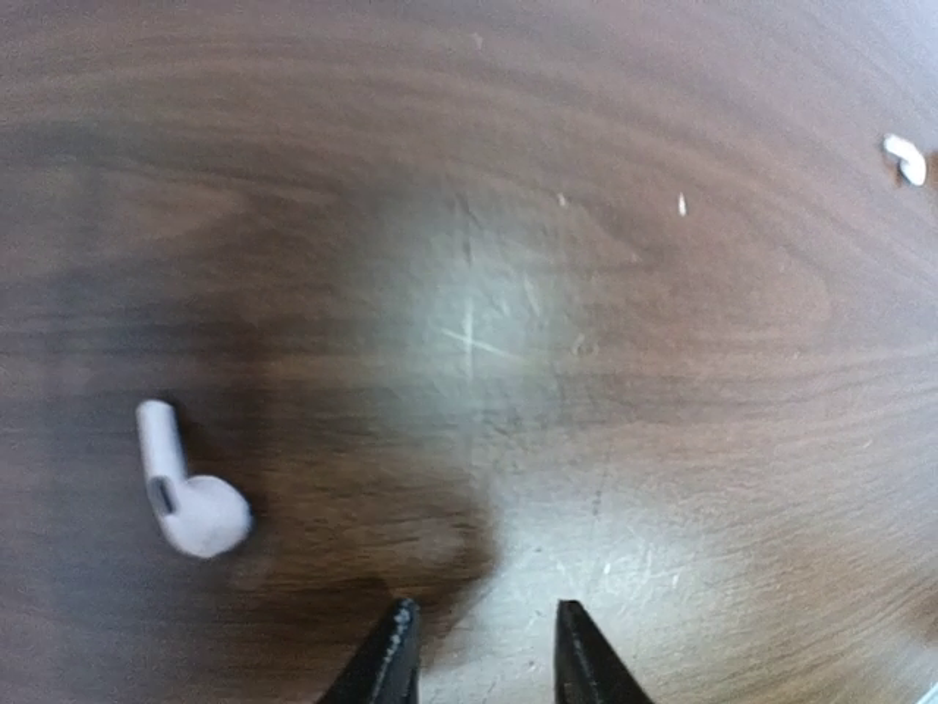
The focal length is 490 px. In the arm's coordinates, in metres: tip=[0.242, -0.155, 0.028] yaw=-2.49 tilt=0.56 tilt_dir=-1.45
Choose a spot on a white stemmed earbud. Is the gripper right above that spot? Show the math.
White stemmed earbud: at (202, 514)
Spot straight below the gripper: (465, 593)
Offset right in the image ≈ -0.056 m
Offset up in the image ≈ 0.024 m
Image right, in the arm's axes = (cos(yaw), sin(yaw)) = (cos(-2.49), sin(-2.49)) = (-0.795, -0.606)
Image up, in the arm's axes = (-sin(yaw), cos(yaw)) = (0.606, -0.795)
Move = offset right × image right + offset up × image up = -0.056 × (-0.795, -0.606) + 0.024 × (0.606, -0.795) = (0.059, 0.015) m
Goal = tip + move = (0.242, -0.155) + (0.059, 0.015) = (0.301, -0.140) m
Distance to move = √(0.059² + 0.015²) = 0.061 m
Lined up (within 0.02 m)? 0.061 ≥ 0.02, so no
